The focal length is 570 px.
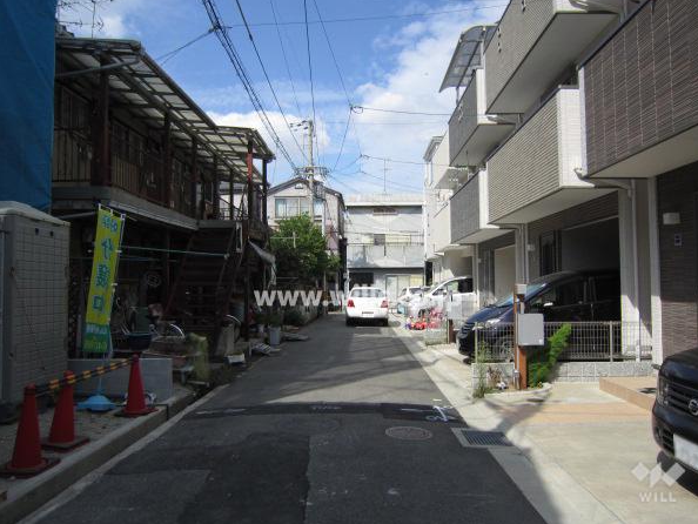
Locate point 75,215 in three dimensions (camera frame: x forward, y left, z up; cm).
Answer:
(937, 445, 76)

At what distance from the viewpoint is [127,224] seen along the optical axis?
13.4 metres

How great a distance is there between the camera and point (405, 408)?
7865 millimetres

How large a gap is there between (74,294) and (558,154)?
8.00 m

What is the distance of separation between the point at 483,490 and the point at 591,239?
10553 mm

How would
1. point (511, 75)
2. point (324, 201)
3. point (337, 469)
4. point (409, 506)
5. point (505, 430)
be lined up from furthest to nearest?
point (324, 201)
point (511, 75)
point (505, 430)
point (337, 469)
point (409, 506)

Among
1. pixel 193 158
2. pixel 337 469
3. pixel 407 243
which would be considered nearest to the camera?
pixel 337 469

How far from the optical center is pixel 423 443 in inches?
236

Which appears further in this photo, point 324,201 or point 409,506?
point 324,201

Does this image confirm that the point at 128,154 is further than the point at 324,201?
No

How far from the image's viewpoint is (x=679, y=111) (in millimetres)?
6234

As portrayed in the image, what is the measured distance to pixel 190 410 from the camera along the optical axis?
7947 millimetres

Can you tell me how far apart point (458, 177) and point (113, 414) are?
19.5 metres

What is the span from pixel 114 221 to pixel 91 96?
211 inches

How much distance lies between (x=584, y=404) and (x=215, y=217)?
13.8 meters

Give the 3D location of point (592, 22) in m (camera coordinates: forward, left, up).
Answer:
(9.98, -4.29, 4.20)

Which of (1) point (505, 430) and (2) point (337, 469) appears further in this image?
(1) point (505, 430)

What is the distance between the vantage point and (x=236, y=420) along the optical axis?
711 cm

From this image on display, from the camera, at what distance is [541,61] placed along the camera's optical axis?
462 inches

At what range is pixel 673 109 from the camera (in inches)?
250

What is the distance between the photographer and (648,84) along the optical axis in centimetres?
695

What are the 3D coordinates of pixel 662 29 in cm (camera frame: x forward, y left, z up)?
(658, -363, 269)

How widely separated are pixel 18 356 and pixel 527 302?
792 cm
